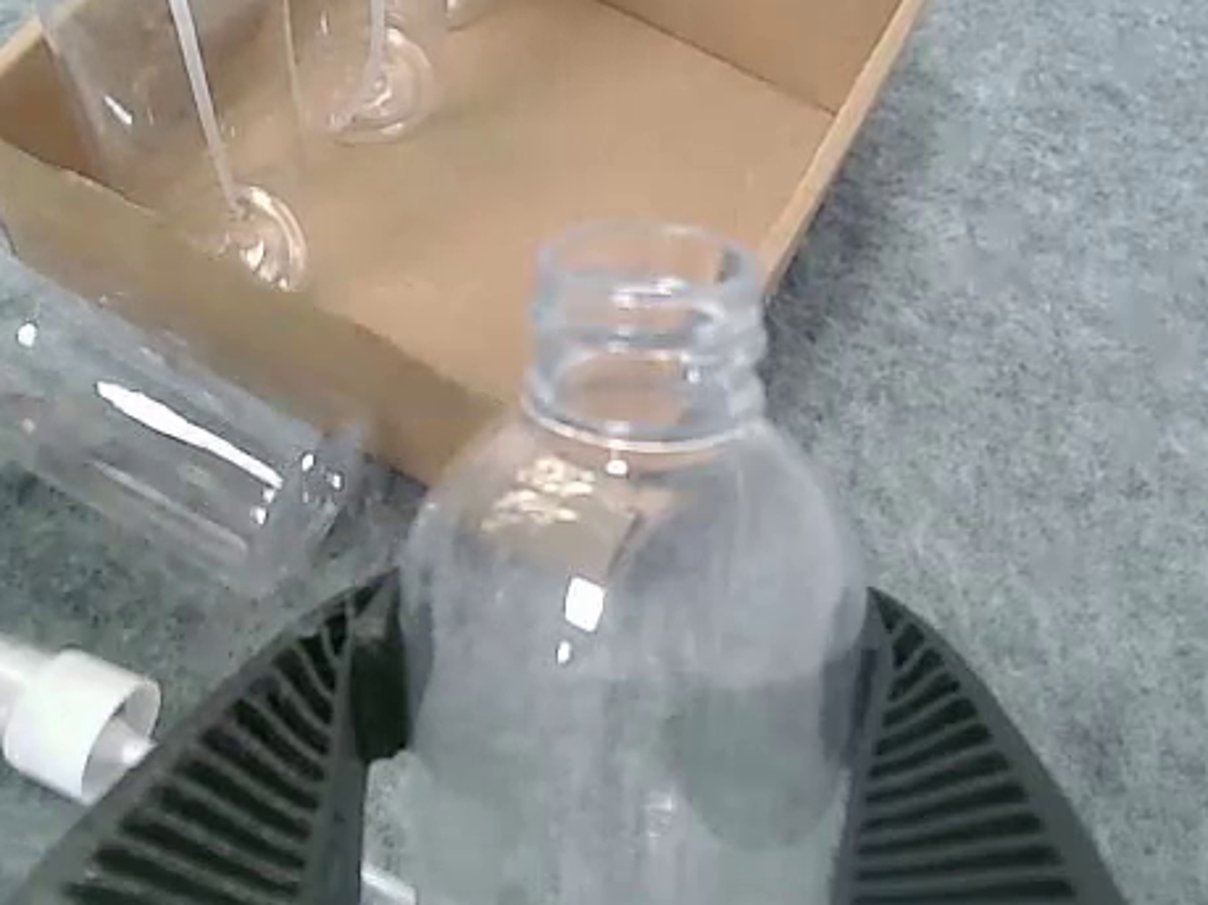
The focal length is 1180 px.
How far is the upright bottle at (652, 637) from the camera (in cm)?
12.5
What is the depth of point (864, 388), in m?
0.291
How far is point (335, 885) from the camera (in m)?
0.096
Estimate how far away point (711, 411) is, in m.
0.126
